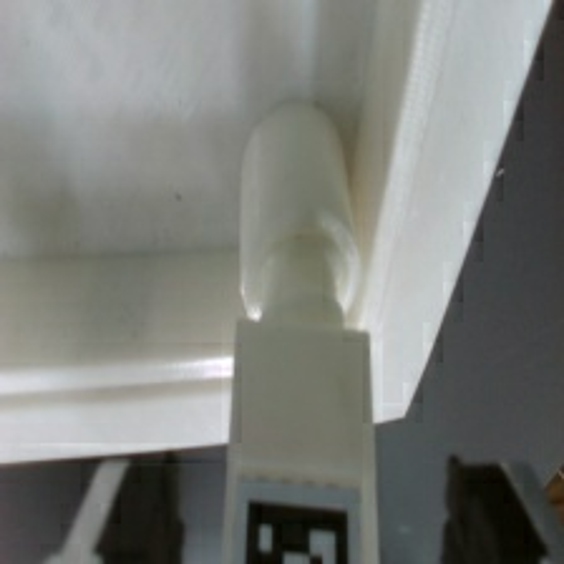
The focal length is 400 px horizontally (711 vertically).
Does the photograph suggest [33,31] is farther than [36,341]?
No

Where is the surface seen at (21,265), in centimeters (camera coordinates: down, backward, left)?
(-0.2, -13.2, 8.7)

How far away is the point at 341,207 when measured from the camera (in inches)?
4.18

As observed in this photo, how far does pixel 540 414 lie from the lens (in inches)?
8.96

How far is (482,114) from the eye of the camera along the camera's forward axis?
91 mm

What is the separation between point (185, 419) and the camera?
137mm

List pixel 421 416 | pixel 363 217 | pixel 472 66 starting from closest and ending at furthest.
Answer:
pixel 472 66, pixel 363 217, pixel 421 416

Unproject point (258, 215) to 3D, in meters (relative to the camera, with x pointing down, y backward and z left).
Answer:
(-0.009, -0.107, 0.008)

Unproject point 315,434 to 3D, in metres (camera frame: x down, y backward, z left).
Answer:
(0.019, -0.085, -0.006)

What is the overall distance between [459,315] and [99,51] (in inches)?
5.95

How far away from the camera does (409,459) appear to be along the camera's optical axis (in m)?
0.24

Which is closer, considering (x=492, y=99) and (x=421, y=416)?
(x=492, y=99)

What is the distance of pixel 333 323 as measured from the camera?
95mm

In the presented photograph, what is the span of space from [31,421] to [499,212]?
169 mm

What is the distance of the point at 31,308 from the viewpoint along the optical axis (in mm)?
126

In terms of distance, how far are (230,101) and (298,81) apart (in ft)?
0.07

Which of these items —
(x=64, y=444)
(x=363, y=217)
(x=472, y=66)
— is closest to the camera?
(x=472, y=66)

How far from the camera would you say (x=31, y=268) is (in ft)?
0.43

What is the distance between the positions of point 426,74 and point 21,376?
12.1 cm

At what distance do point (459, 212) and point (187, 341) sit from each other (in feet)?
0.27

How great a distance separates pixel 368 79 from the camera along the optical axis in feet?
0.36

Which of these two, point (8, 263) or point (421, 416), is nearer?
point (8, 263)

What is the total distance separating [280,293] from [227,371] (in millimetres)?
37
